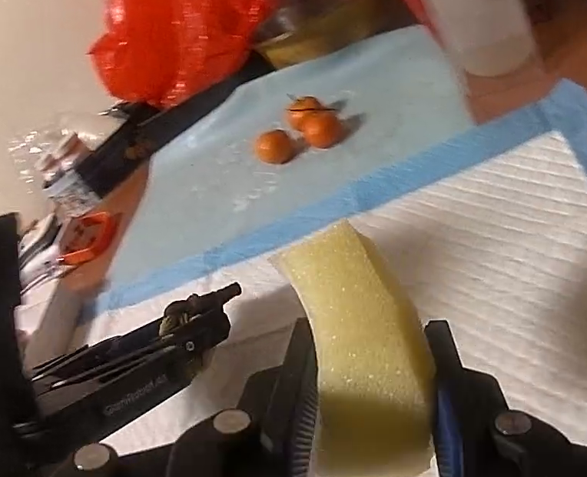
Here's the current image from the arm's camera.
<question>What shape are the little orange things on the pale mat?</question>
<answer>Round, like small balls</answer>
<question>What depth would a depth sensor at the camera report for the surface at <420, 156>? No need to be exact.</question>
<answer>about 31 cm</answer>
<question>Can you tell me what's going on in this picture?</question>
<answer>A black robotic gripper holds a pale yellow, spongy-looking piece over a white pad with a blue border, with small orange fruits and a red plastic bag in the background.</answer>
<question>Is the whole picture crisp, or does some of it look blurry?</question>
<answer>Somewhat blurry, especially the background</answer>
